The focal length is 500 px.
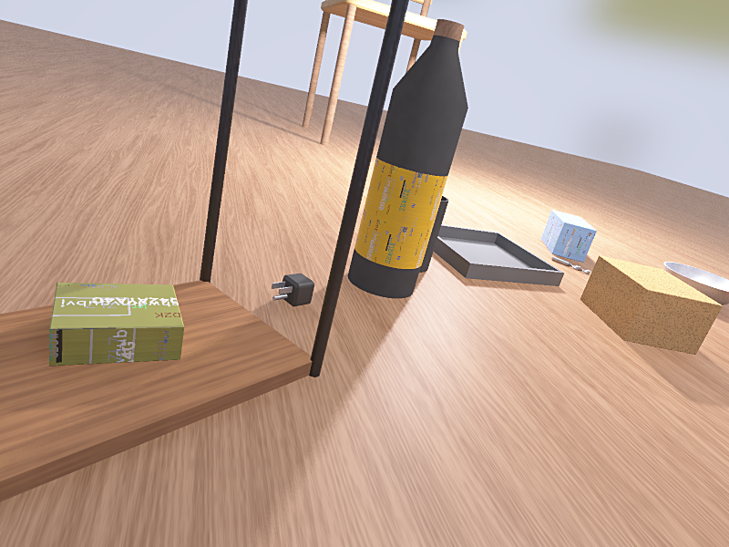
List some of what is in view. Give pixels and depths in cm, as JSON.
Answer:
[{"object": "charger", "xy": [294, 289], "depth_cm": 51.3}, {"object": "box", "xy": [649, 305], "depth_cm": 63.9}]

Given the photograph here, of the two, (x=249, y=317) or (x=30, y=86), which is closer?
(x=249, y=317)

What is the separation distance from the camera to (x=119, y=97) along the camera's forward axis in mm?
1595

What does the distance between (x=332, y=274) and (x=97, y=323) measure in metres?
0.166

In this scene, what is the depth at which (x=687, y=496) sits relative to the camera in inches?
15.11

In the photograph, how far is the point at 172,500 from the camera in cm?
27.3

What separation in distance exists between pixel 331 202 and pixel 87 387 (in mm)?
694

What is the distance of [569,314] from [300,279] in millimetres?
406

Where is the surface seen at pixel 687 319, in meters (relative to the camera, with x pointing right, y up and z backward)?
(0.423, -0.060, -0.649)

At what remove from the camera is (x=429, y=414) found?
1.324 ft

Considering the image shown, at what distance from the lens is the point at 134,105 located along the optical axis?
1.511 metres

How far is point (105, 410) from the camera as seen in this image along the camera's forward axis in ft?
0.999

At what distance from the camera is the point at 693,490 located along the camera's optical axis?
39.3 cm

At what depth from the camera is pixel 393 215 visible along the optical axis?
0.567m

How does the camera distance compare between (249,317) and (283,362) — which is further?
(249,317)

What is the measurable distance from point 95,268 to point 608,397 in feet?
1.752

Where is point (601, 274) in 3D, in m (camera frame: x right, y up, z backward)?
(0.351, -0.002, -0.732)

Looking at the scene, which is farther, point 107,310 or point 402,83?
point 402,83
